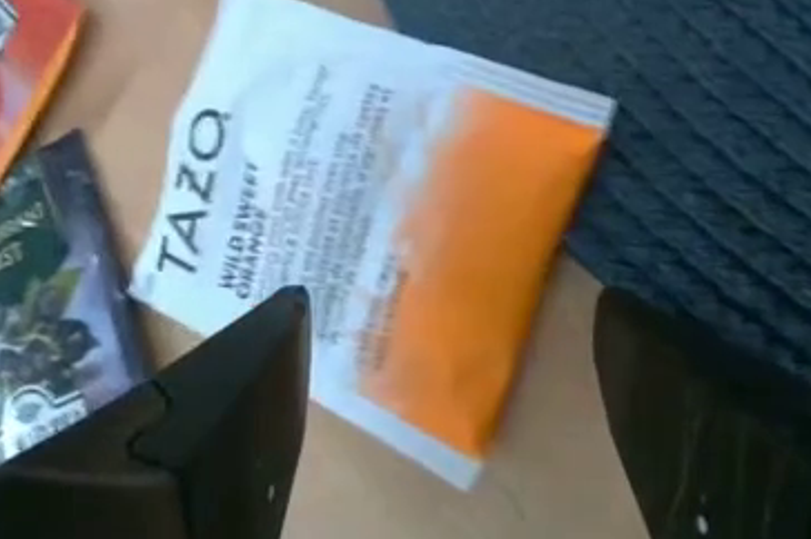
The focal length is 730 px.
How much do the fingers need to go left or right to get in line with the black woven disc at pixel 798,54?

0.04 m to the right.

